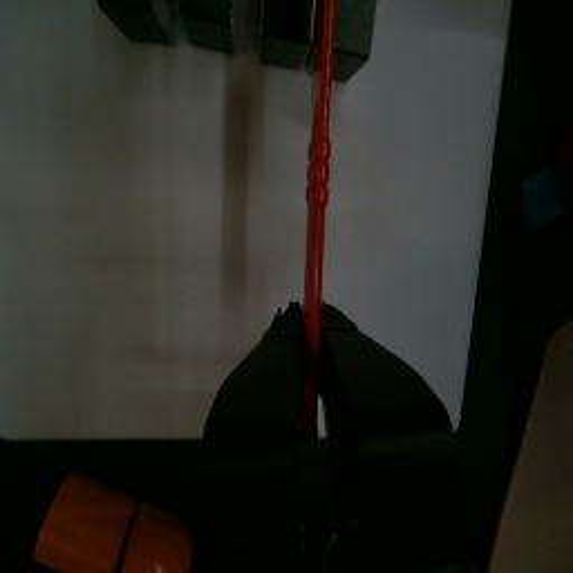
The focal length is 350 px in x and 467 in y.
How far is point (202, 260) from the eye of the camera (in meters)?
0.19

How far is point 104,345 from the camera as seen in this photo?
189 mm

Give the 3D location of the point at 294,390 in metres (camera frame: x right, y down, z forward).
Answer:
(0.001, 0.019, 0.086)

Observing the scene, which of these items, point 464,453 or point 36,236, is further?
point 464,453

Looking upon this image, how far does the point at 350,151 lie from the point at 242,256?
72 millimetres

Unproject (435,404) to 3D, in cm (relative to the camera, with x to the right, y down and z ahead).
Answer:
(3.2, 1.9, 7.6)

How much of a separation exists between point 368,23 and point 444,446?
13.0cm

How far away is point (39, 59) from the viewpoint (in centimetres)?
16.5

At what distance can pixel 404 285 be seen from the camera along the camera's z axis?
204 mm

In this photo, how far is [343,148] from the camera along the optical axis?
18.7 cm

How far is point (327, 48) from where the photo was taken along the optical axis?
0.11 metres

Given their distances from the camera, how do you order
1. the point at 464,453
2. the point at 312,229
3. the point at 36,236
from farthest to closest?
the point at 464,453 > the point at 36,236 > the point at 312,229

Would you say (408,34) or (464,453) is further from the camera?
(464,453)

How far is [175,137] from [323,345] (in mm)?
119

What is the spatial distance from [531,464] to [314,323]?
0.22 metres

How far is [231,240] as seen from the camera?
0.19m

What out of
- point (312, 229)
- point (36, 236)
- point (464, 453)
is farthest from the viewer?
point (464, 453)

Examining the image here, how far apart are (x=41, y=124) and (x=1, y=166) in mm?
26

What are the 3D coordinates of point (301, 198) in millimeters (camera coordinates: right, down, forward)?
(7, -36, 189)

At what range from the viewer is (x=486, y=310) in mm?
212

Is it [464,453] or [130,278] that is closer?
[130,278]

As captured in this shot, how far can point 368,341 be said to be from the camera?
0.349 feet

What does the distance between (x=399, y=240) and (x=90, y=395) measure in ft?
0.61
